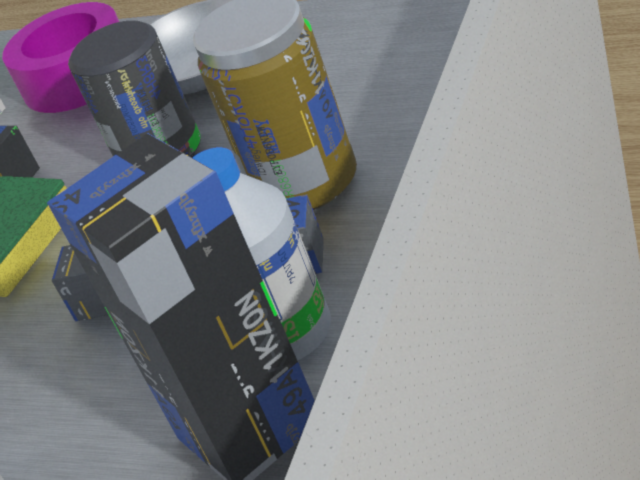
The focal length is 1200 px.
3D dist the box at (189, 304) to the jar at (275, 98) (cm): 23.6
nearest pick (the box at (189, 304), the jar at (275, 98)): box
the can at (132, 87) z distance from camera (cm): 93.0
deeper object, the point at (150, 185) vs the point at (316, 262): point at (316, 262)
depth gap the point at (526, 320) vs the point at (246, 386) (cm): 14.6
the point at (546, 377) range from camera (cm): 87.6
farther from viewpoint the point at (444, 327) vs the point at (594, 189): point at (594, 189)
